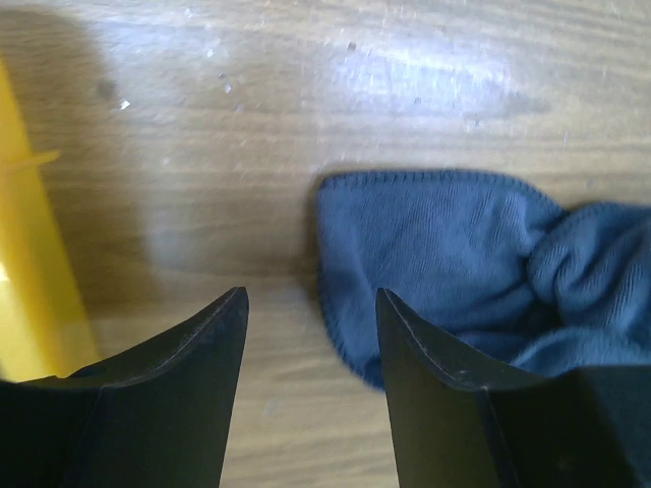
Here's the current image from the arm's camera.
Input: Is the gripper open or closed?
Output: The gripper is open, with a gap between its fingertips.
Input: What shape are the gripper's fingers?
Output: They are wedge-like, tapering to narrow, rounded tips.
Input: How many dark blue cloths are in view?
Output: Just one.
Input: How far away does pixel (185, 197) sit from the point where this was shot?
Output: 15.4 centimeters
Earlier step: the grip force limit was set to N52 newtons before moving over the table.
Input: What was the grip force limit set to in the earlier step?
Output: The grip force limit was set to N52 newtons.
